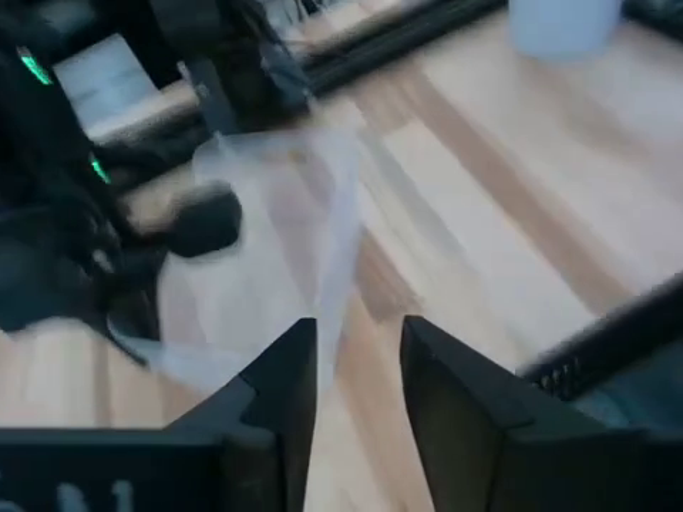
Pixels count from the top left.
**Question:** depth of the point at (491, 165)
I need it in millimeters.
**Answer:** 430 mm

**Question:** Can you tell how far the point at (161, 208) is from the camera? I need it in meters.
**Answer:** 0.523 m

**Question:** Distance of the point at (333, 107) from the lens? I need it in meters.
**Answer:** 0.550 m

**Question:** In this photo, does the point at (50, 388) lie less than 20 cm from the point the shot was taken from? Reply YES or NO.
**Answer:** NO

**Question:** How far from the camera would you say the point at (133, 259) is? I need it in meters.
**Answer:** 0.263 m

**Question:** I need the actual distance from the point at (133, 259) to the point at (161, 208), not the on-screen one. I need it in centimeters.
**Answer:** 28.0 cm

